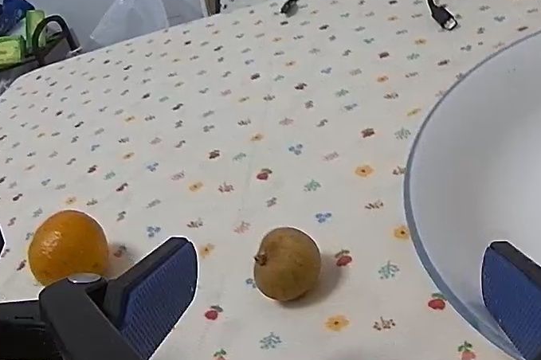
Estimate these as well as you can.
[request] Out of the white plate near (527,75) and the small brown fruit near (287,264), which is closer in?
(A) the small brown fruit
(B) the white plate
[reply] A
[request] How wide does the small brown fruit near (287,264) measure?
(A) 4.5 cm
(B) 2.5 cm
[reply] B
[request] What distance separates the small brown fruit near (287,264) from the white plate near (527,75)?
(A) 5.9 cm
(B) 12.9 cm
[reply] B
